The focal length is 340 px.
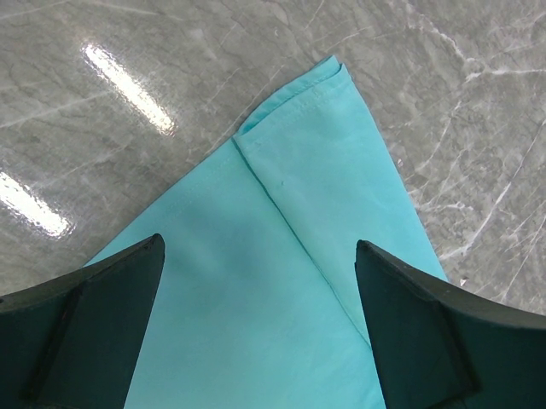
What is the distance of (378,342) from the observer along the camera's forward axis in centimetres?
11.7

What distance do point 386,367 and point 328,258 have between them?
18.7 cm

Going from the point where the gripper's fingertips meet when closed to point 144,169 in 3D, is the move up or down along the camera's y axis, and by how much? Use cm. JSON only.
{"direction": "up", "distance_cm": 4.3}

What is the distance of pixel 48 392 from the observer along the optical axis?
0.248 ft

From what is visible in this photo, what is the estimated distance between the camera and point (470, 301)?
0.08 m

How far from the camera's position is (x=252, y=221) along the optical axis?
0.850 ft

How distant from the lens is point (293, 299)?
28.8 cm

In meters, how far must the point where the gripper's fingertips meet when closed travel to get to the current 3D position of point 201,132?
0.12

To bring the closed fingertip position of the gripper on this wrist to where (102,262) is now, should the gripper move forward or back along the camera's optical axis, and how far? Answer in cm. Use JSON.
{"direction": "back", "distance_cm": 3.9}

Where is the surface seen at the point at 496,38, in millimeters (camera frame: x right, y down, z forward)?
(223, -167, 328)

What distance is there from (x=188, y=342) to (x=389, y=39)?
0.29 m

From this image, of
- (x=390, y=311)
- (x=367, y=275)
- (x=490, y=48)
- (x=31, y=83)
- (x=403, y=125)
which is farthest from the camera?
(x=490, y=48)

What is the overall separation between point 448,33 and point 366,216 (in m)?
0.18

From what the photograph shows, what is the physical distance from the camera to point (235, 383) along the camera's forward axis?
28.1 cm

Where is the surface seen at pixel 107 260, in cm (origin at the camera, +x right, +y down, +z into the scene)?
(-5.6, 1.8, 11.3)

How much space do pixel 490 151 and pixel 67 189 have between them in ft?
1.29

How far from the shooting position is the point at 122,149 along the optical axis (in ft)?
0.70

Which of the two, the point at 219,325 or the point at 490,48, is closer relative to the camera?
the point at 219,325

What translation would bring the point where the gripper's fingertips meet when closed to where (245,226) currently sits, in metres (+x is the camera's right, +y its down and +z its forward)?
(-0.014, -0.003, 0.108)

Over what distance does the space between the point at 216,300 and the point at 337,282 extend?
4.40 inches

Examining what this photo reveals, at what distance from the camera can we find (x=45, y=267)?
20.8 centimetres

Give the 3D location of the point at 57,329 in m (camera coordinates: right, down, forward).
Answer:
(-0.050, 0.029, 0.077)

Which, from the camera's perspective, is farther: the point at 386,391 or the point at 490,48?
the point at 490,48

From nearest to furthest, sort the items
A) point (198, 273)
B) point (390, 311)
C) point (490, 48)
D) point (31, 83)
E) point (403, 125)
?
point (390, 311) → point (31, 83) → point (198, 273) → point (403, 125) → point (490, 48)

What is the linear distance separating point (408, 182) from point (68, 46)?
0.29 metres

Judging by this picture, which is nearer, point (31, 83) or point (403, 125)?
point (31, 83)

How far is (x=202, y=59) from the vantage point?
222 millimetres
